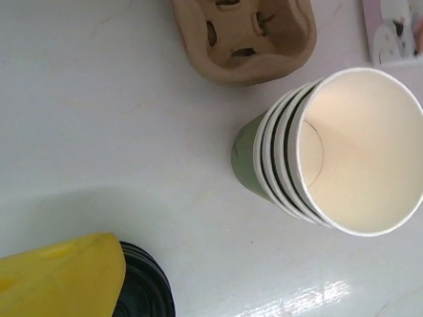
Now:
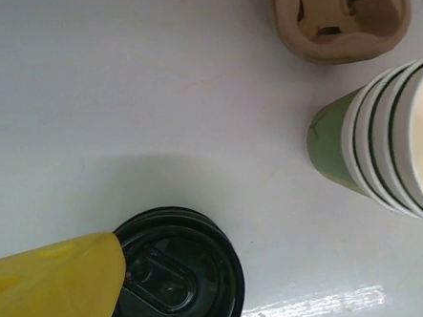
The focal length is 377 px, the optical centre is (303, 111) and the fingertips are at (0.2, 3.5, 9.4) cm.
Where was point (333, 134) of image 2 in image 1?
[248, 153]
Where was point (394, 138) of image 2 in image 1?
[289, 157]
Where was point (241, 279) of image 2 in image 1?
[171, 305]
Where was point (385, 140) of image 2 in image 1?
[282, 160]
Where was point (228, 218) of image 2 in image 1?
[162, 243]
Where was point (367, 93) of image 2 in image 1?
[271, 115]
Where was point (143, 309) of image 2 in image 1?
out of view
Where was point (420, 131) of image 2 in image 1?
[330, 140]
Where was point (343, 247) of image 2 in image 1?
[278, 255]
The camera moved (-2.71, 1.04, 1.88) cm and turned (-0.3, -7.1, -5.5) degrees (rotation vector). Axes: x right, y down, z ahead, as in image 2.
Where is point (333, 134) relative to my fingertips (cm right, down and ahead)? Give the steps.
Match in image 1: (248, 153)
Lens distortion: small
Corrected for the turn = (248, 153) rotated by (0.3, 7.1, 5.5) degrees = (291, 147)
Parallax in x = 291 - 333 = -42 px
Pixels from centre = 291 - 303 = -12 px
Depth = (focal length · move right - pixels from centre · move ahead) / parallax = (377 · (-2.71) - (-12) · 1.88) / (-42) = (-1021.67 - (-22.56)) / (-42) = -999.11 / (-42) = 23.8 cm
Right of the camera = (x - centre x) · depth / focal length = (333 - 303) · 23.8 / 377 = 1.9 cm
Down from the camera = (y - centre y) · depth / focal length = (134 - 111) · 23.8 / 377 = 1.5 cm
From the fingertips = (right, down, depth) - fingertips = (1.9, 1.5, 23.8) - (0.2, 3.5, 9.4) = (1.7, -2.0, 14.4) cm
Between the fingers? no
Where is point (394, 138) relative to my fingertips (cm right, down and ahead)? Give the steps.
Match in image 1: (289, 157)
Lens distortion: small
Corrected for the turn = (289, 157) rotated by (0.3, 7.1, 5.5) degrees = (331, 156)
Parallax in x = 331 - 394 = -63 px
Pixels from centre = 331 - 303 = 28 px
Depth = (focal length · move right - pixels from centre · move ahead) / parallax = (377 · (-2.71) - 28 · 1.88) / (-63) = (-1021.67 - 52.64) / (-63) = -1074.31 / (-63) = 17.1 cm
Right of the camera = (x - centre x) · depth / focal length = (394 - 303) · 17.1 / 377 = 4.1 cm
Down from the camera = (y - centre y) · depth / focal length = (138 - 111) · 17.1 / 377 = 1.2 cm
From the fingertips = (right, down, depth) - fingertips = (4.1, 1.2, 17.1) - (0.2, 3.5, 9.4) = (3.9, -2.3, 7.7) cm
Between the fingers? no
